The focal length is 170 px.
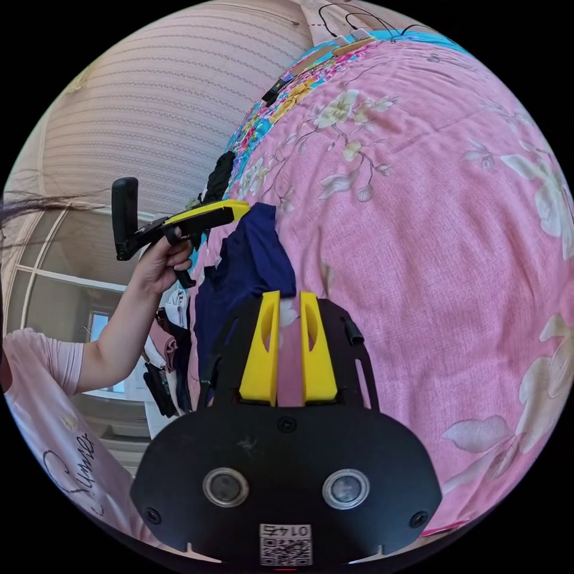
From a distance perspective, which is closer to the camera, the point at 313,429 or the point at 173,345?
the point at 313,429

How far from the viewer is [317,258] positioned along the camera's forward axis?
7.54 inches

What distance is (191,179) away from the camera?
1.39 m

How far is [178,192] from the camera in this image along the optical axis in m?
1.47

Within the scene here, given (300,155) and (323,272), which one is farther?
(300,155)

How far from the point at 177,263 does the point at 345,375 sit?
0.27 meters

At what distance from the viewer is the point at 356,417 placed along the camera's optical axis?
0.144 feet

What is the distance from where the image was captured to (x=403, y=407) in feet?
0.30

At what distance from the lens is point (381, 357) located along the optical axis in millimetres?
112

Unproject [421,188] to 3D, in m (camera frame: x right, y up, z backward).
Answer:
(0.119, 0.092, -0.103)

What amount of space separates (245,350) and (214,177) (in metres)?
1.01

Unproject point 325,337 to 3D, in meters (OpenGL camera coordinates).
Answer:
(0.019, -0.023, -0.082)

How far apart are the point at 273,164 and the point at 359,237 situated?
0.29 meters

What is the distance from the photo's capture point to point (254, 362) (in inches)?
2.76

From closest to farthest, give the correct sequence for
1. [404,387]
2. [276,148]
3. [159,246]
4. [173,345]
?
[404,387], [159,246], [276,148], [173,345]

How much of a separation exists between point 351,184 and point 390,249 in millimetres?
99

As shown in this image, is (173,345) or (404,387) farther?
(173,345)

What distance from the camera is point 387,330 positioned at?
0.11 m

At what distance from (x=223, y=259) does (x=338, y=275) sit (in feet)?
1.22

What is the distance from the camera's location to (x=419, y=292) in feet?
0.32

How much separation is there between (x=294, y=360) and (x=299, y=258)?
0.13 meters

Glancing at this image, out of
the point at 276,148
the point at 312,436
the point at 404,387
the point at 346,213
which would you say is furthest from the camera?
the point at 276,148

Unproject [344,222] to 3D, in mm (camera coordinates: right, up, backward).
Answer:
(60, 73, -161)
